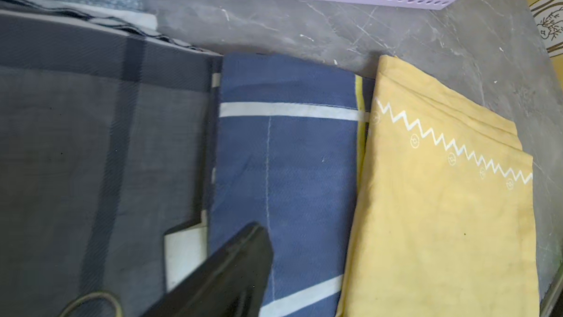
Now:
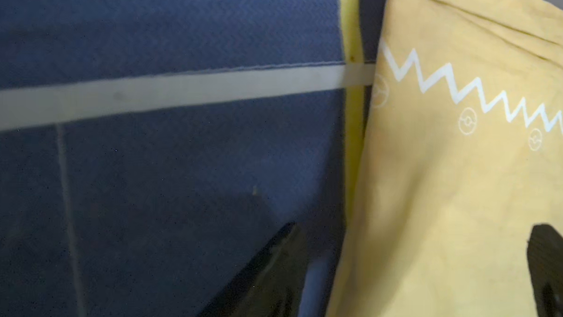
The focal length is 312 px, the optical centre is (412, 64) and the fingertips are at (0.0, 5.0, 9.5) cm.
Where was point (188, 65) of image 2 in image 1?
[306, 101]
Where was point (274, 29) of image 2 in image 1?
[333, 91]
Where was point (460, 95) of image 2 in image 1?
[410, 126]
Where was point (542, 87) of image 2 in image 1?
[452, 130]
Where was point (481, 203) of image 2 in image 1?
[425, 189]
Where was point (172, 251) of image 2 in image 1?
[295, 178]
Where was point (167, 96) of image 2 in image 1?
[300, 111]
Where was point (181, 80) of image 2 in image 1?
[304, 106]
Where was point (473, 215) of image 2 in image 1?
[421, 194]
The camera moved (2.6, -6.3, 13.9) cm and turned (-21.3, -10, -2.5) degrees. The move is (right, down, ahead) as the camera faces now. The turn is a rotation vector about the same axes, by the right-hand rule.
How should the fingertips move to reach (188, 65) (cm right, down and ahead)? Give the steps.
Same point in image 1: (306, 101)
Lens distortion: small
With the camera's turn undone = (306, 101) rotated by (21.3, 10, 2.5) degrees = (363, -20)
Disparity in x = 363 - 188 = 175 px
Pixels from centre = 363 - 412 = -49 px
Depth = (focal length * move right - pixels from centre * move ahead) / disparity = (312 * 2.6 - (-49) * 13.9) / 175 = (811.2 - (-681.1)) / 175 = 1492.3 / 175 = 8.5 cm
Right of the camera = (x - centre x) * depth / focal length = (188 - 412) * 8.5 / 312 = -6.1 cm
Down from the camera = (y - centre y) * depth / focal length = (65 - 64) * 8.5 / 312 = 0.0 cm
From the fingertips = (right, down, depth) - fingertips = (-6.1, 0.0, 8.5) - (0.0, 5.0, 9.5) = (-6.1, -5.0, -1.0) cm
Between the fingers? no
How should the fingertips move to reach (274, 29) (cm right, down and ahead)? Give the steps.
Same point in image 1: (333, 91)
Lens distortion: small
With the camera's turn undone = (333, 91) rotated by (21.3, 10, 2.5) degrees = (389, -29)
Disparity in x = 389 - 274 = 115 px
Pixels from centre = 389 - 412 = -23 px
Depth = (focal length * move right - pixels from centre * move ahead) / disparity = (312 * 2.6 - (-23) * 13.9) / 115 = (811.2 - (-319.7)) / 115 = 1130.9 / 115 = 9.8 cm
Right of the camera = (x - centre x) * depth / focal length = (274 - 412) * 9.8 / 312 = -4.3 cm
Down from the camera = (y - centre y) * depth / focal length = (29 - 64) * 9.8 / 312 = -1.1 cm
From the fingertips = (right, down, depth) - fingertips = (-4.3, -1.1, 9.8) - (0.0, 5.0, 9.5) = (-4.3, -6.1, 0.3) cm
Between the fingers? no
